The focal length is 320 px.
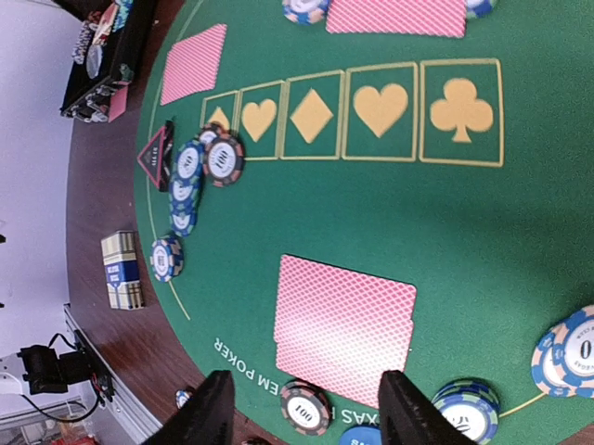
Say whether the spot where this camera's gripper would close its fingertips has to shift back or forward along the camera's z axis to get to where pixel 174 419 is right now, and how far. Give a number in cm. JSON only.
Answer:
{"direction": "back", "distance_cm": 2.9}

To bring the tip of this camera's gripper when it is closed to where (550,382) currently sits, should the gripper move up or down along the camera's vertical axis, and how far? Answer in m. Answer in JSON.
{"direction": "down", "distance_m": 0.023}

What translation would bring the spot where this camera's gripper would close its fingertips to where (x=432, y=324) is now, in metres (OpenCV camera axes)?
(0.066, -0.001, 0.056)

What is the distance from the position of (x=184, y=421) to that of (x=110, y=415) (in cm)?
63.1

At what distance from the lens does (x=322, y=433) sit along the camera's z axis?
0.180 metres

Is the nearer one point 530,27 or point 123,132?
point 530,27

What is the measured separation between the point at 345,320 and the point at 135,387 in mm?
379

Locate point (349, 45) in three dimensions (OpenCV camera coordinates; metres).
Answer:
(0.029, -0.107, 0.172)

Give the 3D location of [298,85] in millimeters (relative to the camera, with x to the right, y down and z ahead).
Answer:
(-2, -88, 193)

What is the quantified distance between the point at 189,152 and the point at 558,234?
259 mm

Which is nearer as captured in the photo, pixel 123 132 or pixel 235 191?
pixel 235 191

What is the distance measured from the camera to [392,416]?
82 millimetres

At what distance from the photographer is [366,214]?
6.68 inches

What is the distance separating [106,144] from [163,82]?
0.176 meters

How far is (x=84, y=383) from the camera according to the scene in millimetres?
570

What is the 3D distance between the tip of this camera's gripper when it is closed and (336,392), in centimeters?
10.7

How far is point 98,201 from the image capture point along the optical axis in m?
0.409

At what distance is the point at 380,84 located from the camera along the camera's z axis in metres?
0.162

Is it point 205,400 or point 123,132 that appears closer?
point 205,400

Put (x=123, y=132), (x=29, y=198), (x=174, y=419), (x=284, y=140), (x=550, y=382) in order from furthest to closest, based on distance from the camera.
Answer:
(x=29, y=198), (x=123, y=132), (x=284, y=140), (x=550, y=382), (x=174, y=419)

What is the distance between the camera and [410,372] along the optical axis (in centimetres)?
15.4

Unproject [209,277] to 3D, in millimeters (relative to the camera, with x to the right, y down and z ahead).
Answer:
(-75, 47, 247)

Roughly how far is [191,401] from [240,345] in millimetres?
166

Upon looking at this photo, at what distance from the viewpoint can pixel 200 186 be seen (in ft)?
0.820

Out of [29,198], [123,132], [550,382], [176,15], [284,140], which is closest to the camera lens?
[550,382]

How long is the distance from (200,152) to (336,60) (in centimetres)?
12.8

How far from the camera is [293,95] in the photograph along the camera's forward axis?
7.71 inches
